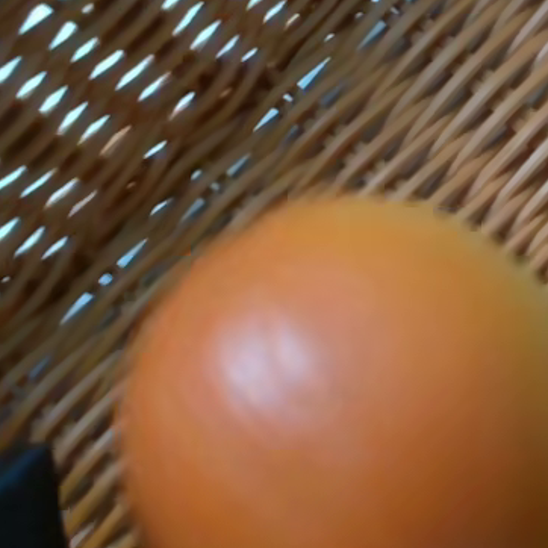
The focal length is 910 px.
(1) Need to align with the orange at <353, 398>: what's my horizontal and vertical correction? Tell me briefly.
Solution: Translate 0.8 cm to the left and 1.1 cm up.
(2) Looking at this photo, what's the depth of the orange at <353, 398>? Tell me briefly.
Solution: Roughly 11.5 cm.
